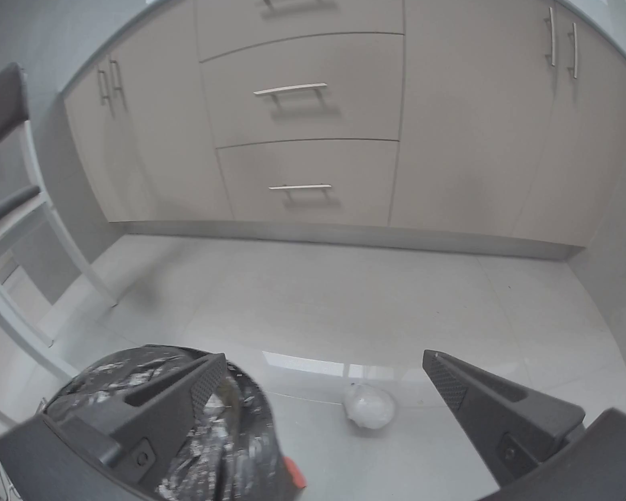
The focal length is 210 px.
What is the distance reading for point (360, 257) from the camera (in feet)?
2.03

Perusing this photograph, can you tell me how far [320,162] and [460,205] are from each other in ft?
1.21

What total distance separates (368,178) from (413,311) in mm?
333

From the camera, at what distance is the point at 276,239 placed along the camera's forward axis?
2.374 ft

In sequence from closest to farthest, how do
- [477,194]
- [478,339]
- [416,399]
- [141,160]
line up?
1. [416,399]
2. [478,339]
3. [477,194]
4. [141,160]

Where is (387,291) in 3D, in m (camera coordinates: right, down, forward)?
(0.191, 0.106, 0.507)

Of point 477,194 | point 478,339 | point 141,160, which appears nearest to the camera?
point 478,339

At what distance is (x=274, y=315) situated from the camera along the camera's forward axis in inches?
18.89

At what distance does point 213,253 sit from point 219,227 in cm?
11.0

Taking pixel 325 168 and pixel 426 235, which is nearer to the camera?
pixel 325 168

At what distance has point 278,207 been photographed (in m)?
0.57

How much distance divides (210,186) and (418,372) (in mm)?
696

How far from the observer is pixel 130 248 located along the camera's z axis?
2.553 ft

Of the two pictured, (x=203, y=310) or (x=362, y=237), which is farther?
(x=362, y=237)

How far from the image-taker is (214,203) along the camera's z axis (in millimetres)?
602

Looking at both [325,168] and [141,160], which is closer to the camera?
[325,168]

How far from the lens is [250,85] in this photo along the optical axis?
0.38 metres

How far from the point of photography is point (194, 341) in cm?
42.7

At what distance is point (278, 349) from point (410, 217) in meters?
0.45

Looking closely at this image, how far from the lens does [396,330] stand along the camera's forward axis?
0.42 m

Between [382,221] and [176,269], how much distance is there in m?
0.68

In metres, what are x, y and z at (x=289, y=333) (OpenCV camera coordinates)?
(-0.052, 0.182, 0.437)

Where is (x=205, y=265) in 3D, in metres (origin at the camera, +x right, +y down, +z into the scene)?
(-0.355, 0.050, 0.641)
